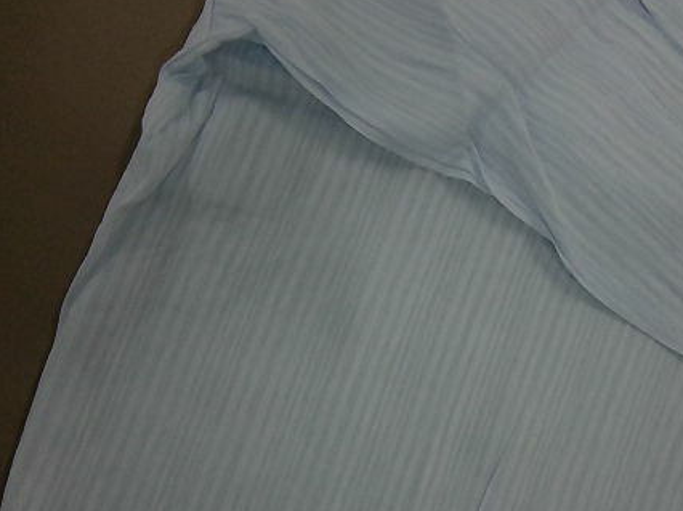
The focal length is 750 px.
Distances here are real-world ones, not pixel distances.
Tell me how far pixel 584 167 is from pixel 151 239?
170 mm

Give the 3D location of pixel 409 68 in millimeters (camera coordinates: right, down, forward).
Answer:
(27, -74, 296)

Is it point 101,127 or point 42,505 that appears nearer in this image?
point 42,505

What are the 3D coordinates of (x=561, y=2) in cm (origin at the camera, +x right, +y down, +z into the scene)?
(9.3, -10.7, 31.1)

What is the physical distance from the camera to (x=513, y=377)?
0.286 m

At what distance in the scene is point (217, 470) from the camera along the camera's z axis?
274 mm

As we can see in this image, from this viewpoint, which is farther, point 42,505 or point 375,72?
point 375,72

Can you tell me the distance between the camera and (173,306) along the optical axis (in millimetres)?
282

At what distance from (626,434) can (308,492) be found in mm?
126

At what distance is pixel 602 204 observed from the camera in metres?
0.293

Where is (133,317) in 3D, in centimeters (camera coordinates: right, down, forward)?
(-7.5, 2.3, 28.0)

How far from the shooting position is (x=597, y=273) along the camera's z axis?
0.957ft

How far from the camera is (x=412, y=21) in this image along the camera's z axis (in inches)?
11.95

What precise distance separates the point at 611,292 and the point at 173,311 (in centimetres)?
17.1

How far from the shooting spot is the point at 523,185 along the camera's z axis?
0.958ft

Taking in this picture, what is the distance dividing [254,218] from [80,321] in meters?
0.072

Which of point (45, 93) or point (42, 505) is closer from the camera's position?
point (42, 505)

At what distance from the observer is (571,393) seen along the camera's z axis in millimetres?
287

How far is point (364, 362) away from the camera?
0.284 metres

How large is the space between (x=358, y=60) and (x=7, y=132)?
0.134 metres

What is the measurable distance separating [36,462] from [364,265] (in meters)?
0.136
